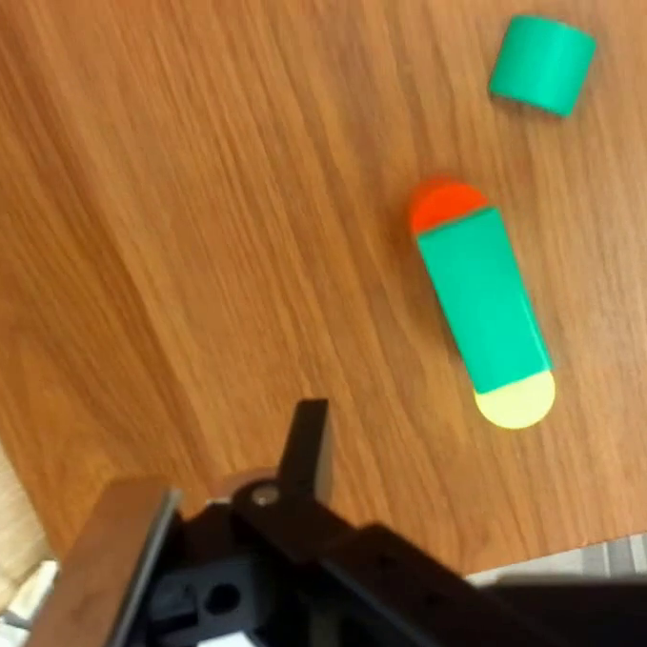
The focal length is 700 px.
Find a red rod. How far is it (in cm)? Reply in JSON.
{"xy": [446, 203], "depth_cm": 29.8}
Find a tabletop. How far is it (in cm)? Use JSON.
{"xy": [272, 237], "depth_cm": 32.6}
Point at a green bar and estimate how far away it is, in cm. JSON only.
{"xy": [486, 300], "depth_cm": 27.6}
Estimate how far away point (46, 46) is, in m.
0.302
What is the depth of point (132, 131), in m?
0.312
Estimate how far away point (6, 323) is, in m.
0.340
